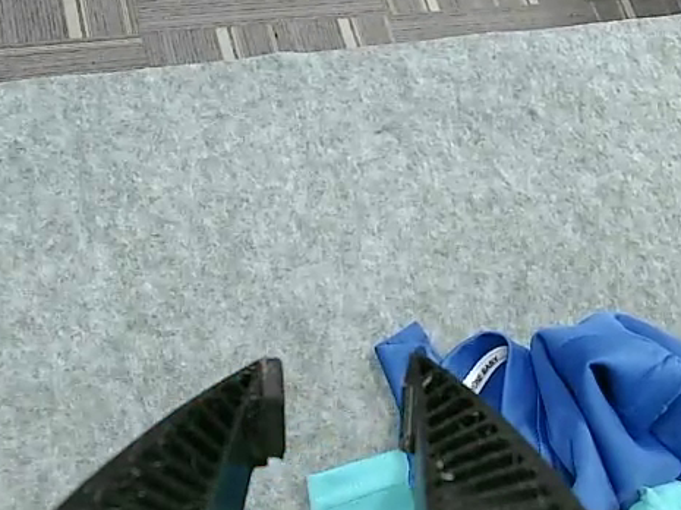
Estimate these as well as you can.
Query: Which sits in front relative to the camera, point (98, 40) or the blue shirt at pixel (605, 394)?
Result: Should be the blue shirt at pixel (605, 394).
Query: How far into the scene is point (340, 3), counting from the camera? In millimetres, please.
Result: Its depth is about 1116 millimetres.
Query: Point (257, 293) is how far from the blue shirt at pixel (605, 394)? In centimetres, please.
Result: It's about 14.8 centimetres.
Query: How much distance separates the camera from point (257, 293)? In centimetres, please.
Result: It's roughly 29.4 centimetres from the lens.
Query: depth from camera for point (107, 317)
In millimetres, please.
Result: It's about 278 millimetres away.
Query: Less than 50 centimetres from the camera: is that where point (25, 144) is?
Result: yes
